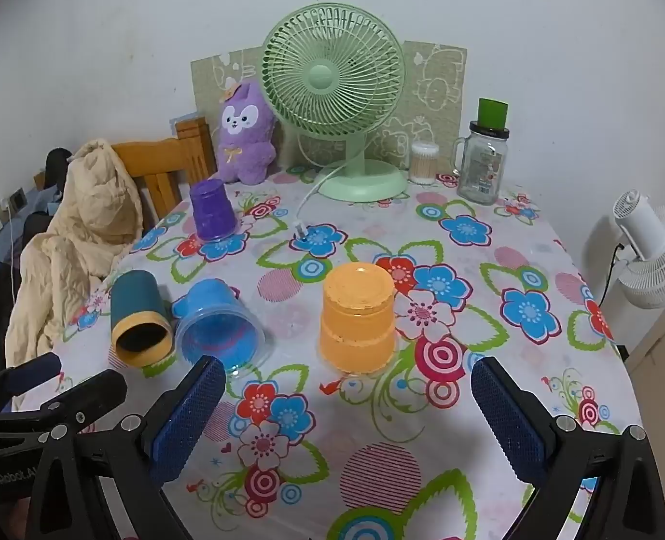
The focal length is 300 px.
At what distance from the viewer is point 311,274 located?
13.65 inches

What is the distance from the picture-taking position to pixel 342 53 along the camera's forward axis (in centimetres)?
31.1

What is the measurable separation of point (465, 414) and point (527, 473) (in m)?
0.167

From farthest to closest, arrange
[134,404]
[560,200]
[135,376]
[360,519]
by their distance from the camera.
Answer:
[560,200] > [135,376] > [134,404] > [360,519]

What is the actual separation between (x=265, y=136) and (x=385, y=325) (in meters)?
0.476

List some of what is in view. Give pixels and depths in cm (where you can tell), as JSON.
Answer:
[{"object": "white fan", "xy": [658, 253]}, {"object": "glass jar", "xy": [483, 163]}, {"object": "orange cup", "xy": [356, 325], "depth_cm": 20.8}, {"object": "green fan", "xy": [332, 99], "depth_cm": 35.5}]

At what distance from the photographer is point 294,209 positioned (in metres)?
0.478

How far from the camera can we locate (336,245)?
0.389 m

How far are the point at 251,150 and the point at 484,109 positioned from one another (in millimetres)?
433

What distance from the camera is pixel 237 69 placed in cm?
51.5

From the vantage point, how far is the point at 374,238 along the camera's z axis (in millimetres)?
400

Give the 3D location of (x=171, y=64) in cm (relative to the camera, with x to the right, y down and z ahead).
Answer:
(-39.2, -49.1, 50.7)

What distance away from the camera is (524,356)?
23.6 centimetres

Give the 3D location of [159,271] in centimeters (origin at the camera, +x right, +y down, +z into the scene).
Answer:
(-24.5, 0.2, 37.1)

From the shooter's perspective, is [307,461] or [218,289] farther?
[218,289]

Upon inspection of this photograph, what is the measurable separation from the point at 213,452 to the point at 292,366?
10.5cm

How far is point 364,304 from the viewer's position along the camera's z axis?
0.201 m

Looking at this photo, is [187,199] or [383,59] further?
[187,199]
